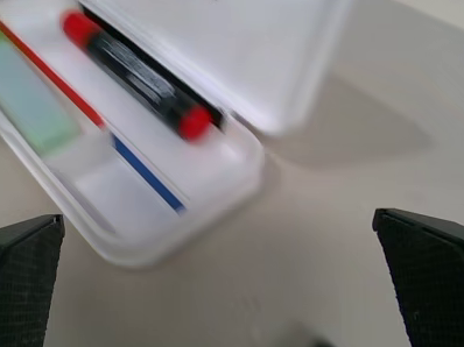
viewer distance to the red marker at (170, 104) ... 0.234m
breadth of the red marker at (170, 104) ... 0.017m
